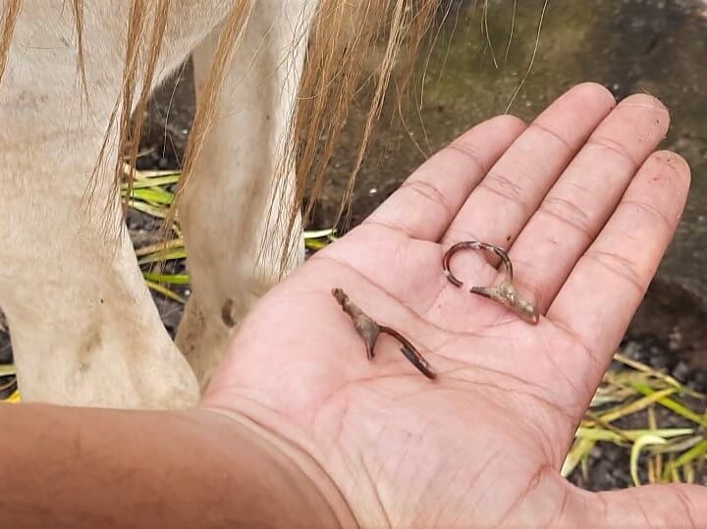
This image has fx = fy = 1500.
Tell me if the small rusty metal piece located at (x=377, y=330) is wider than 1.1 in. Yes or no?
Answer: no
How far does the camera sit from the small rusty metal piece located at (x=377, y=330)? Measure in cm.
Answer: 50.2 cm
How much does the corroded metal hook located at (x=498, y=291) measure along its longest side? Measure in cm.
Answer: 4.0 cm
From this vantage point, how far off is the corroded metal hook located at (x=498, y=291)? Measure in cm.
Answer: 53.0 cm
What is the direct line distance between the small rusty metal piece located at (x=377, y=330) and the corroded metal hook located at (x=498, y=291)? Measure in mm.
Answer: 53 mm
